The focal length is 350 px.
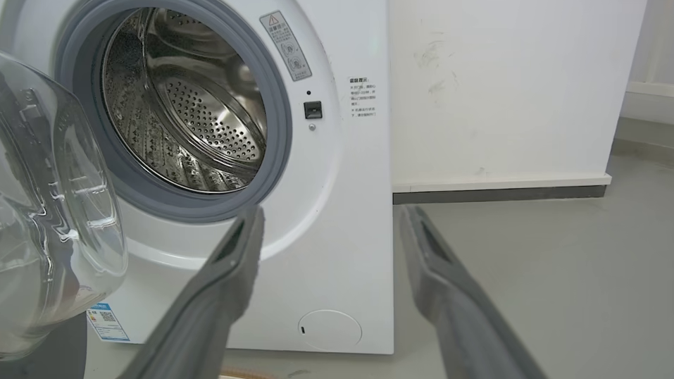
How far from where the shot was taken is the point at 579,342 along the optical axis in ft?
2.15

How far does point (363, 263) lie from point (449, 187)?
66.1 centimetres

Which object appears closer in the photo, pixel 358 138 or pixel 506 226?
pixel 358 138

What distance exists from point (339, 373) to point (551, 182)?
2.772 ft

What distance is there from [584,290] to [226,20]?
868mm

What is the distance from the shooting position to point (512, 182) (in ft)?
3.52

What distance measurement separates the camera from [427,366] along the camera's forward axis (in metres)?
0.64

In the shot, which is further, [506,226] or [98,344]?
[506,226]

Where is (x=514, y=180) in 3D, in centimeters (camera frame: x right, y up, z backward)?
(53.6, 2.6, -107.4)

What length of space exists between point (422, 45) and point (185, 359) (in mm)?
987

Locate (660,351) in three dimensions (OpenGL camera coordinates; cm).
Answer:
(58.6, -29.2, -61.5)

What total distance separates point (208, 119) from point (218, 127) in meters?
0.03

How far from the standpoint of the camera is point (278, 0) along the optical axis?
393 mm

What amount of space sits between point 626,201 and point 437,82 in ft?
2.22

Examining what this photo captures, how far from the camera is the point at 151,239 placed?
575 mm

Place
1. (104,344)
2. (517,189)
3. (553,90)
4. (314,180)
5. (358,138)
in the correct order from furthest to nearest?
(517,189) → (553,90) → (104,344) → (314,180) → (358,138)

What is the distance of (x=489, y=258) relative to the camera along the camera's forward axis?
88.8 centimetres

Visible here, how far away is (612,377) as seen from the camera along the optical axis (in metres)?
0.59

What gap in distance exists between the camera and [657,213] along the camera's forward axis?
979mm

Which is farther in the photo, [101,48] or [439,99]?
[439,99]

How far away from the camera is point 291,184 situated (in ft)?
1.65

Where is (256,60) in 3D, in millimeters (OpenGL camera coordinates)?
(-99, 158, -427)

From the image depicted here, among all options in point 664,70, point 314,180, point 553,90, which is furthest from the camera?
point 664,70
